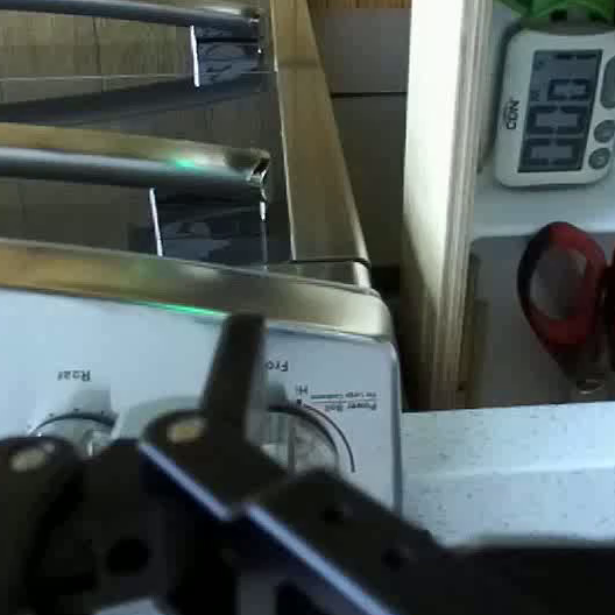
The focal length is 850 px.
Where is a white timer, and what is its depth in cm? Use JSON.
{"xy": [560, 106], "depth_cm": 41.8}
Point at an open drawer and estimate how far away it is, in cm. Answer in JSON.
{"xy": [442, 182], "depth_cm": 40.9}
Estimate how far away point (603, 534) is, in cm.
36.7
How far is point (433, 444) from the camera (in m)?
0.354
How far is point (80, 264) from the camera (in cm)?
31.4
